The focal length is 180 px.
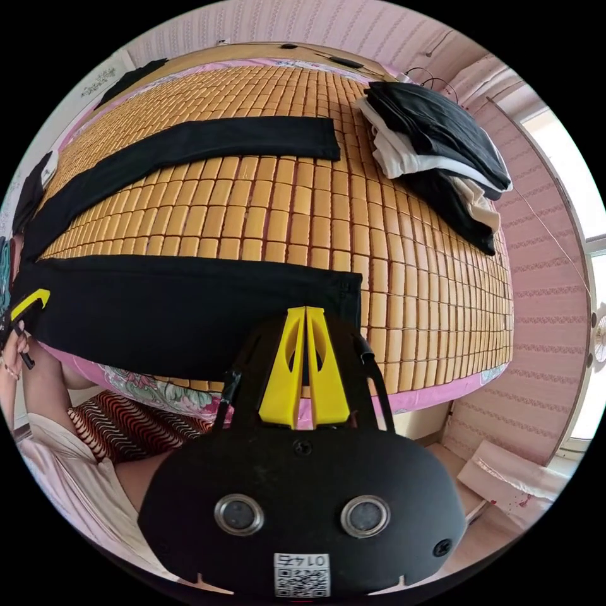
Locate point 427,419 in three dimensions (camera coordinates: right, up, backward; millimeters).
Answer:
(842, -750, -912)

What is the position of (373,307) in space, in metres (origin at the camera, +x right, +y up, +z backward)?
(0.080, 0.003, -0.198)

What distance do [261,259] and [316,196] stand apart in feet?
0.351

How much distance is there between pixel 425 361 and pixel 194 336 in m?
0.291

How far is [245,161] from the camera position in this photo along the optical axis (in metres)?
0.180

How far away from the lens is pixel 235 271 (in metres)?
0.173

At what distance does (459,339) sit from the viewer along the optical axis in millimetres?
229

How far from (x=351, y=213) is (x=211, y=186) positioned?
182 millimetres

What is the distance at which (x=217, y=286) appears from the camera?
169 mm

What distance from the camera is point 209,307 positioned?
0.167 metres

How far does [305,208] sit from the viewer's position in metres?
0.192

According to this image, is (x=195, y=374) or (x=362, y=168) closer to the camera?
(x=195, y=374)

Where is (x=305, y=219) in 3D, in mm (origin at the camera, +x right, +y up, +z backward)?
(1, 104, -191)

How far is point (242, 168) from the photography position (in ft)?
0.588

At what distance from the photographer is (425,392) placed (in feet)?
0.703

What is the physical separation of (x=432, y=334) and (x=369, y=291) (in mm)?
123

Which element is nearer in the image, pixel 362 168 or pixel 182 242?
pixel 182 242

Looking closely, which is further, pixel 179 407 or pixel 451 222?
pixel 451 222

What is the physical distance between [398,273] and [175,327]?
26.8 centimetres

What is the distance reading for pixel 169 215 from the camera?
0.163 meters

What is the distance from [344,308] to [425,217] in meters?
0.217
